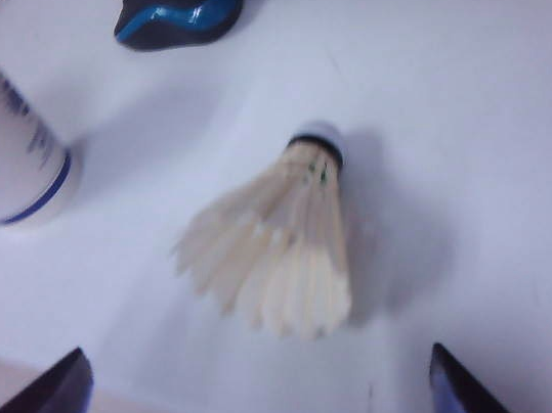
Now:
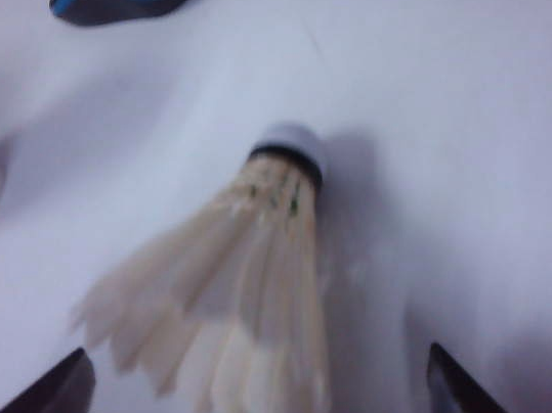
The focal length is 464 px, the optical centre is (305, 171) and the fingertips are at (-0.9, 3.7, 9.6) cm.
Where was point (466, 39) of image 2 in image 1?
[455, 60]
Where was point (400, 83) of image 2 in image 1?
[403, 92]
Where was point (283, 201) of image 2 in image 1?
[315, 173]
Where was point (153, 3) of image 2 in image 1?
[203, 32]
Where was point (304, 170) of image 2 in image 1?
[330, 154]
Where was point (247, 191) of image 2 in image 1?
[290, 164]
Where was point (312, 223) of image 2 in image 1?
[337, 189]
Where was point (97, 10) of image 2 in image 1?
[155, 38]
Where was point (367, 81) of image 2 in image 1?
[376, 91]
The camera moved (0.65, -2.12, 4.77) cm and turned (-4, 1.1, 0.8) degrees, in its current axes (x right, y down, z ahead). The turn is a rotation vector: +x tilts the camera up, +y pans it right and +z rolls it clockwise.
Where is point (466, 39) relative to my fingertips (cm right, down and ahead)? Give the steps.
Same point in image 1: (455, 60)
Lens distortion: small
With the camera's turn undone = (455, 60) rotated by (4, -1.1, -0.8) degrees = (446, 24)
Parallax in x = 446 − 466 = -20 px
Pixels from centre = 446 − 305 = 141 px
Depth = (focal length × move right − pixels from centre × move ahead) / parallax = (464 × 0.65 − 141 × 4.77) / (-20) = (301.6 − 672.57) / (-20) = -370.97 / (-20) = 18.5 cm
Right of the camera = (x − centre x) × depth / focal length = (466 − 305) × 18.5 / 464 = 6.4 cm
Down from the camera = (y − centre y) × depth / focal length = (39 − 171) × 18.5 / 464 = -5.3 cm
Offset = (right, down, depth) − fingertips = (6.4, -5.3, 18.5) − (-0.9, 3.7, 9.6) = (7.3, -9.0, 8.9) cm
Between the fingers? no
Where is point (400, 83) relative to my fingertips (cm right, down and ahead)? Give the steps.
Same point in image 1: (403, 92)
Lens distortion: small
With the camera's turn undone = (403, 92) rotated by (4, -1.1, -0.8) degrees = (394, 57)
Parallax in y = 57 − 83 = -26 px
Pixels from centre = 57 − 171 = -114 px
Depth = (focal length × move down − pixels from centre × move ahead) / parallax = (464 × (-2.12) − (-114) × 4.77) / (-26) = (-983.68 − (-543.78)) / (-26) = -439.9 / (-26) = 16.9 cm
Right of the camera = (x − centre x) × depth / focal length = (400 − 305) × 16.9 / 464 = 3.5 cm
Down from the camera = (y − centre y) × depth / focal length = (83 − 171) × 16.9 / 464 = -3.2 cm
Offset = (right, down, depth) − fingertips = (3.5, -3.2, 16.9) − (-0.9, 3.7, 9.6) = (4.4, -6.9, 7.3) cm
Between the fingers? no
